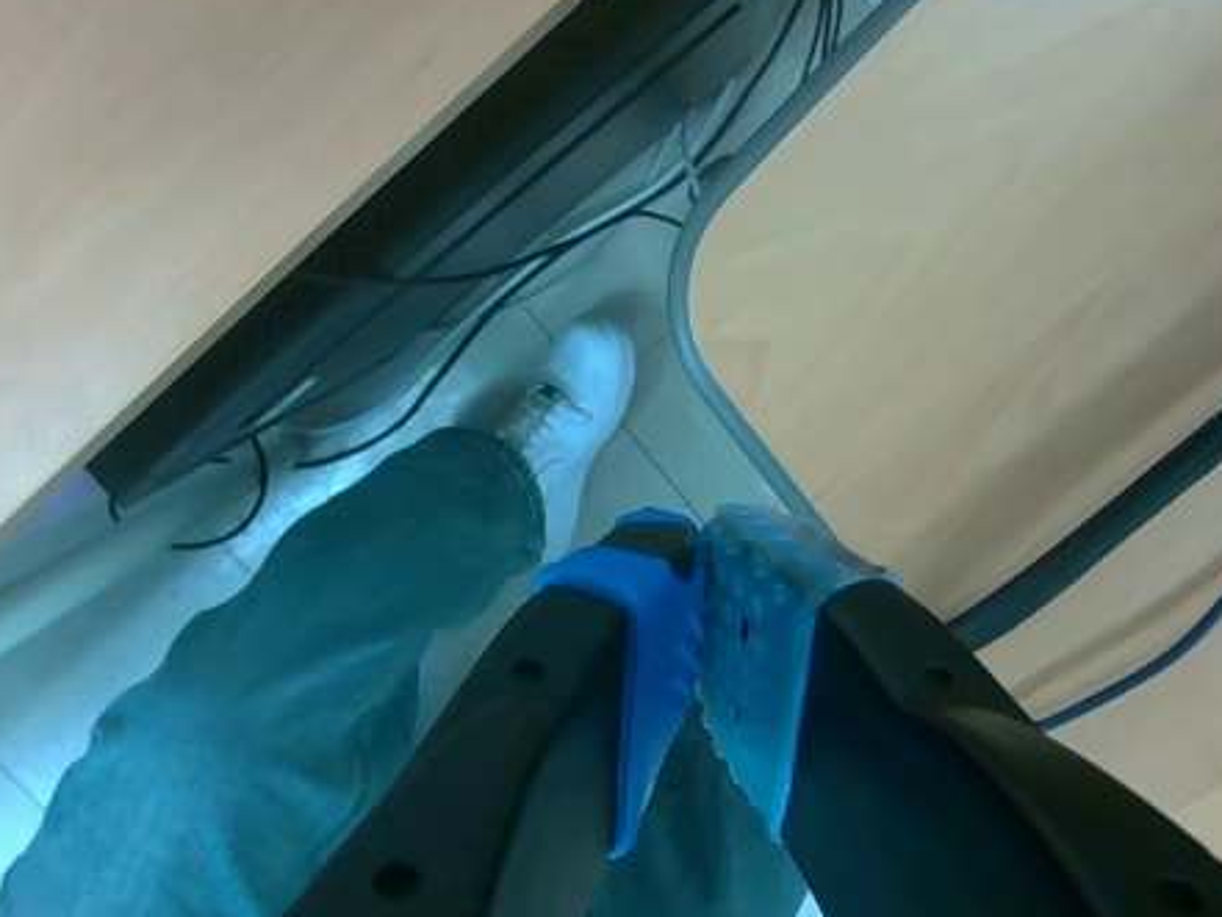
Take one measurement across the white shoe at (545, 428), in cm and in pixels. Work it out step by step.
Physical span ~ 9.3 cm
Endpoints: (515, 416), (599, 450)
Apparent span = sqrt((599 - 515)**2 + (450 - 416)**2) = 91 px
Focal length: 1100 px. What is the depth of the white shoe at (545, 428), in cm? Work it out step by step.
Distance from the camera = focal length * physical span / apparent span = 1100 * 9.3 / 91 = 112.4 cm
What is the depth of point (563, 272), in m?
1.143
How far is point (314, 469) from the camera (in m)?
1.223
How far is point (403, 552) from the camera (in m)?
0.915
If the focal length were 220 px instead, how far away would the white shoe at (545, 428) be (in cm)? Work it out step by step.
Distance from the camera = focal length * physical span / apparent span = 220 * 9.3 / 91 = 22.5 cm
